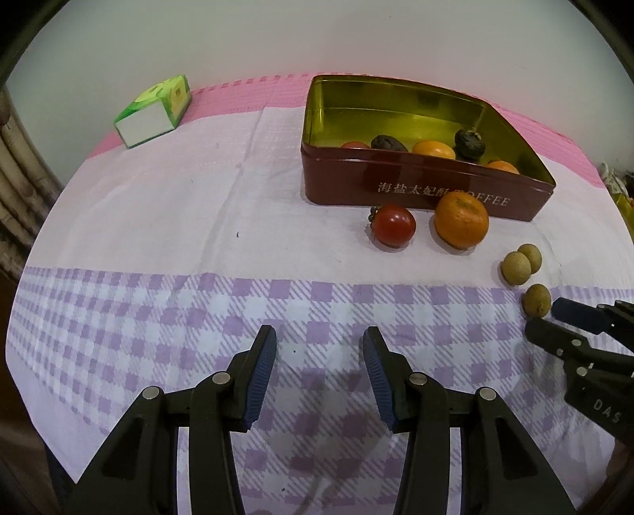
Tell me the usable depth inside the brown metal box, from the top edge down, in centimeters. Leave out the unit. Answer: 5
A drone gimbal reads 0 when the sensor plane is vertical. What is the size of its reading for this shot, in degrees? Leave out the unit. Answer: 60
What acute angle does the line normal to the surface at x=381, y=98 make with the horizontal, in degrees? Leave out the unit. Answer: 0
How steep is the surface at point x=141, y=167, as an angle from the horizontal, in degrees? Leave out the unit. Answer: 0
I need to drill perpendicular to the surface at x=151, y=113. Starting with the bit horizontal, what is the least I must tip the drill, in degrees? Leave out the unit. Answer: 2
